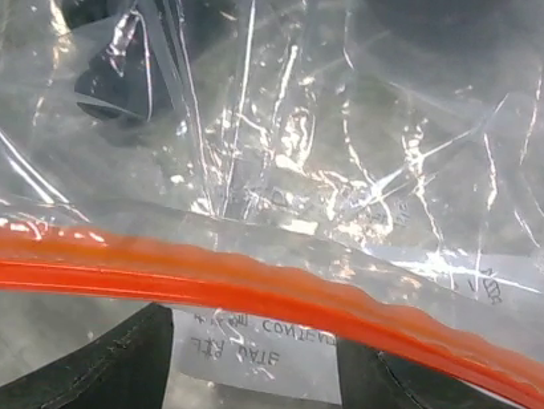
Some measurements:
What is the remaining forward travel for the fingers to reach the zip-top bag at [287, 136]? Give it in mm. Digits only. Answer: 67
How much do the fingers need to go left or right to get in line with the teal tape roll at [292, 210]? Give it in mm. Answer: no teal tape roll visible
